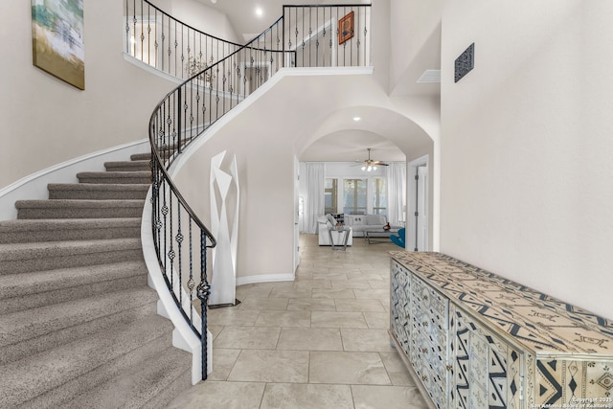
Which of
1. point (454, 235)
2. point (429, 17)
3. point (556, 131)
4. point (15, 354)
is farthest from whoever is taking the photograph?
point (429, 17)

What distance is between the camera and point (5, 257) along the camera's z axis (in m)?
1.92

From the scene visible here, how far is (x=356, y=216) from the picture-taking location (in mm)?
10180

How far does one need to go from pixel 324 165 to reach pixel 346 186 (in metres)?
1.31

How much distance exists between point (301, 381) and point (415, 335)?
2.97 ft

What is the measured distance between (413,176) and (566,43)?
5.22 m

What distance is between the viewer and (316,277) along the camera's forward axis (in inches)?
190

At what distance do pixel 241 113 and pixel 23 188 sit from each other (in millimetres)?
2718

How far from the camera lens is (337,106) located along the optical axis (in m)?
4.45

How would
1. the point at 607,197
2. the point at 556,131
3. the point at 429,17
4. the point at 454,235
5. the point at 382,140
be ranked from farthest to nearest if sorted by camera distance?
1. the point at 382,140
2. the point at 429,17
3. the point at 454,235
4. the point at 556,131
5. the point at 607,197

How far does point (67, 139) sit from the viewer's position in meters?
3.43

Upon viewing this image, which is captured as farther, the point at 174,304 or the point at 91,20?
the point at 91,20

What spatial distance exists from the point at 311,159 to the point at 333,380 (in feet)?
29.4

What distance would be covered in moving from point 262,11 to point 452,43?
22.1ft

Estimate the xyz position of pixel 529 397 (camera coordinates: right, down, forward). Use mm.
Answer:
(727, 629, 884)

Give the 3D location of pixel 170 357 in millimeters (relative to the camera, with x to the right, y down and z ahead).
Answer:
(-968, 1086, 1919)

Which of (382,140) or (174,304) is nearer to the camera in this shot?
(174,304)

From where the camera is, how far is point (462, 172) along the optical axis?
6.75ft

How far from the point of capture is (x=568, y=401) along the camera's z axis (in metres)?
0.84

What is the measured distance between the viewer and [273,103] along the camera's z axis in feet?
14.4

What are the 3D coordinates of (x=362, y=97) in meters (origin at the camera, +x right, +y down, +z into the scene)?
(0.91, -1.74, 4.39)

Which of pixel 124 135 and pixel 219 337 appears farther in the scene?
pixel 124 135

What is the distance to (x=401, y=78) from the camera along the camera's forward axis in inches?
145
